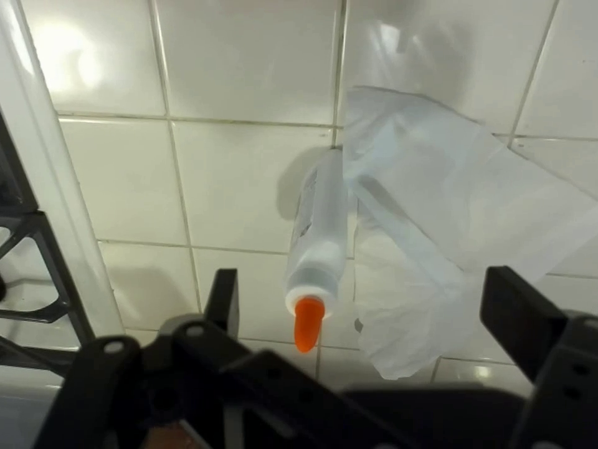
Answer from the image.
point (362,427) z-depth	7.4 centimetres.
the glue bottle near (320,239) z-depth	23.4 centimetres.
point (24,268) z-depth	44.3 centimetres.
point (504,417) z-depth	8.8 centimetres.
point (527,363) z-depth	13.5 centimetres.
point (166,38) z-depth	27.3 centimetres.
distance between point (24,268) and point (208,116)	28.1 centimetres.
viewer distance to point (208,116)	30.1 centimetres.
